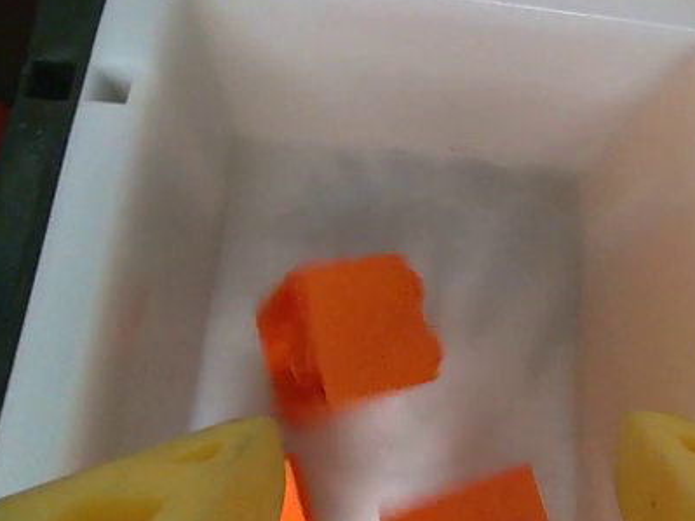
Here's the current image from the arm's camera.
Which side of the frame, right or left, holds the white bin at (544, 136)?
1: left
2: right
2
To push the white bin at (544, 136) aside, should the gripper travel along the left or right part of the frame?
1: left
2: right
2
